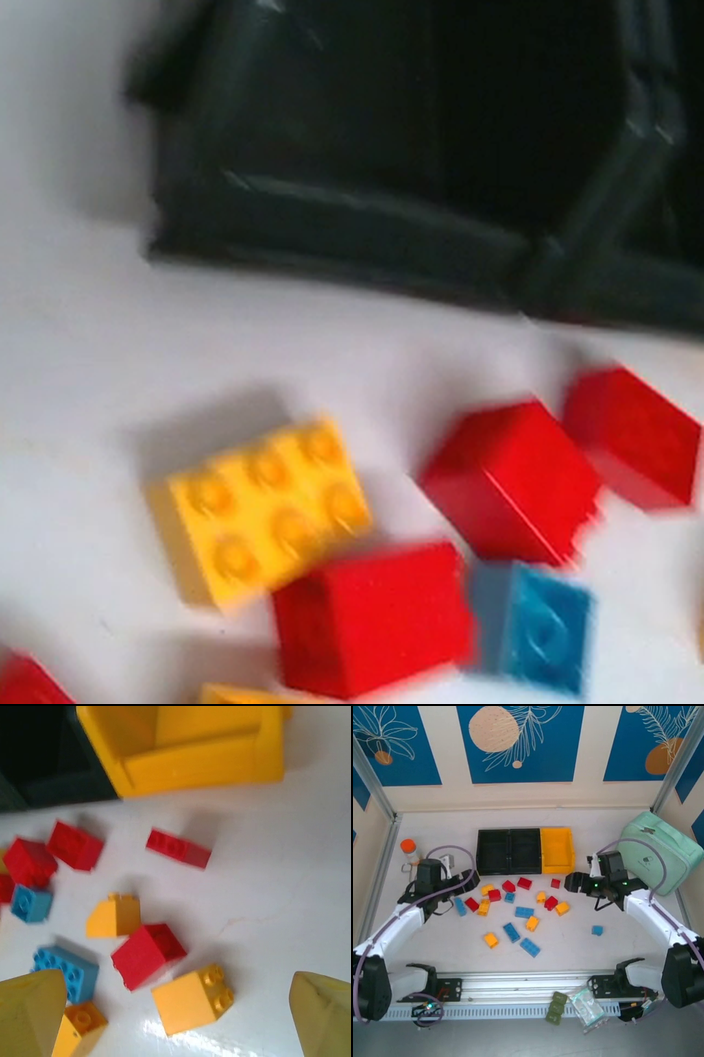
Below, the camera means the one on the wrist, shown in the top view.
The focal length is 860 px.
How far away does the yellow brick at column 262, row 508 sit from the point where this was shot? -> 8.0 inches
Is the breadth of the red brick at column 372, row 617 smaller than 2.5 inches? Answer yes or no. -> Yes
The yellow brick at column 262, row 508: how wide? -> 1.3 inches
